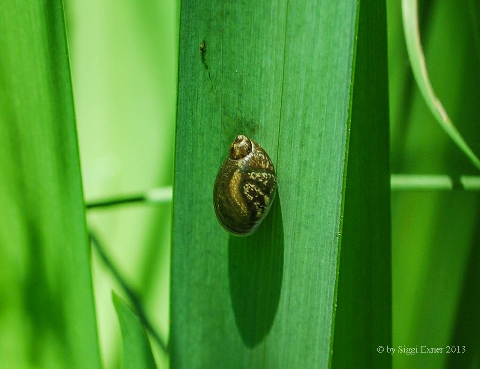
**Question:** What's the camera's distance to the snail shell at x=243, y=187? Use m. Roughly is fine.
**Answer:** 0.06 m.

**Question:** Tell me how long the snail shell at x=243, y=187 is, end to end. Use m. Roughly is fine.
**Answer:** 0.01 m.

